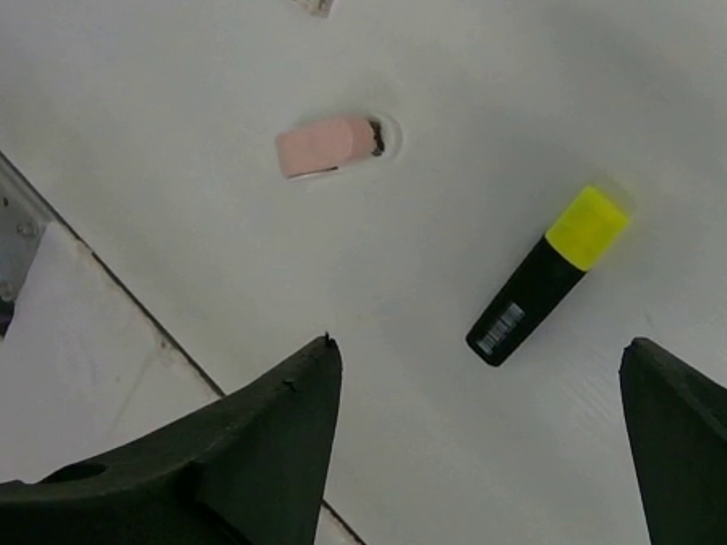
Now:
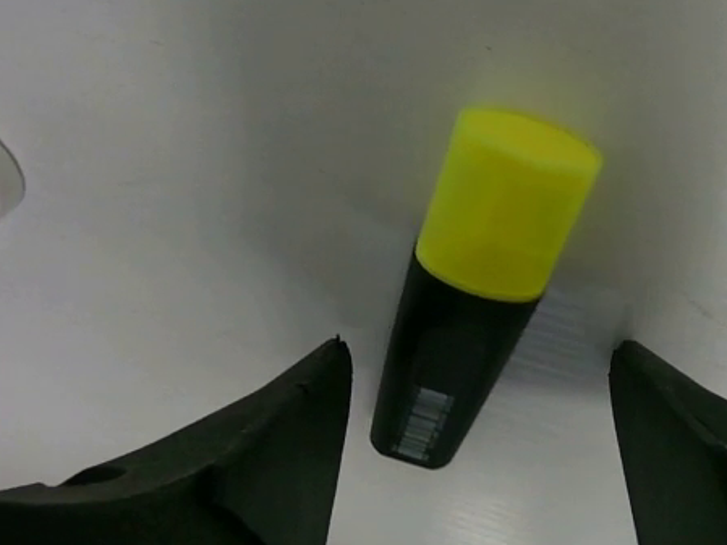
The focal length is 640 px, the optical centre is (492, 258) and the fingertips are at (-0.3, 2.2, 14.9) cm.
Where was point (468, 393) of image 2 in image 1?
[534, 315]
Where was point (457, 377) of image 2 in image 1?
[534, 302]
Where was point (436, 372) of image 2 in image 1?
[525, 295]
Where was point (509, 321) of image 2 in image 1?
[569, 277]
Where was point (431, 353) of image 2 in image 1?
[529, 282]
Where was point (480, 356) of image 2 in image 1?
[549, 292]
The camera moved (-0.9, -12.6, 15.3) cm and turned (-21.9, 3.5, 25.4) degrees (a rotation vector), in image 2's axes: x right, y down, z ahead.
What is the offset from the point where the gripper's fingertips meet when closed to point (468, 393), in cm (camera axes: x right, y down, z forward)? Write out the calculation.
Match in image 1: (534, 315)
Lens distortion: small
Without the rotation = (534, 315) rotated by (21.9, -3.5, -25.4) degrees = (462, 57)
Shift in y = 57 - 393 = -336 px
Pixels from centre = 57 - 258 = -201 px
Depth = (focal length × move down - pixels from centre × move ahead) / shift = (640 × (-12.6) - (-201) × 15.3) / (-336) = (-8064 - (-3075.3)) / (-336) = -4988.7 / (-336) = 14.8 cm
Right of the camera = (x - centre x) × depth / focal length = (468 - 492) × 14.8 / 640 = -0.6 cm
Down from the camera = (y - centre y) × depth / focal length = (393 - 258) × 14.8 / 640 = 3.1 cm
From the fingertips = (right, down, depth) - fingertips = (-0.6, 3.1, 14.8) - (-0.3, 2.2, 14.9) = (-0.3, 0.9, -0.1) cm
Between the fingers? yes
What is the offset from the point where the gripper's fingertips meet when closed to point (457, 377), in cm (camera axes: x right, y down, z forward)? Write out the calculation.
Match in image 1: (534, 302)
Lens distortion: small
Without the rotation = (534, 302) rotated by (21.9, -3.5, -25.4) degrees = (457, 44)
Shift in y = 44 - 377 = -333 px
Pixels from centre = 44 - 258 = -214 px
Depth = (focal length × move down - pixels from centre × move ahead) / shift = (640 × (-12.6) - (-214) × 15.3) / (-333) = (-8064 - (-3274.2)) / (-333) = -4789.8 / (-333) = 14.4 cm
Right of the camera = (x - centre x) × depth / focal length = (457 - 492) × 14.4 / 640 = -0.8 cm
Down from the camera = (y - centre y) × depth / focal length = (377 - 258) × 14.4 / 640 = 2.7 cm
From the fingertips = (right, down, depth) - fingertips = (-0.8, 2.7, 14.4) - (-0.3, 2.2, 14.9) = (-0.5, 0.5, -0.5) cm
Between the fingers? yes
